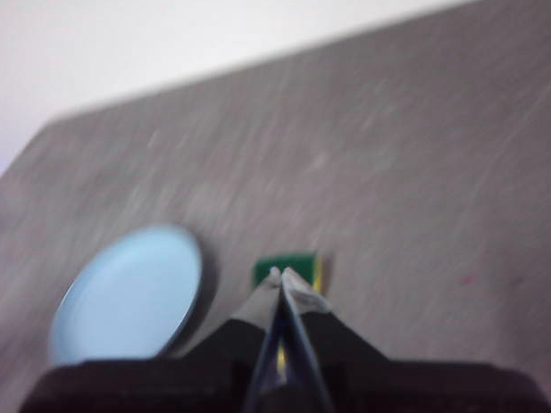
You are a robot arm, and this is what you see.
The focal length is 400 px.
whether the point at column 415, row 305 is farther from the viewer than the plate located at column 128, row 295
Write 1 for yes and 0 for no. 0
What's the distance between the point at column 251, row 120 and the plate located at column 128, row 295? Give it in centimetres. about 32.5 centimetres
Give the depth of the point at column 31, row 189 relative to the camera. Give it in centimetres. about 80.5 centimetres
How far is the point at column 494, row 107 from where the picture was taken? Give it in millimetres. about 463 millimetres
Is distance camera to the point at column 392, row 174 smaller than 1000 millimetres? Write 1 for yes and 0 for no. 1
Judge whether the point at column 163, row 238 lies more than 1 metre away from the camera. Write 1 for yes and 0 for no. 0
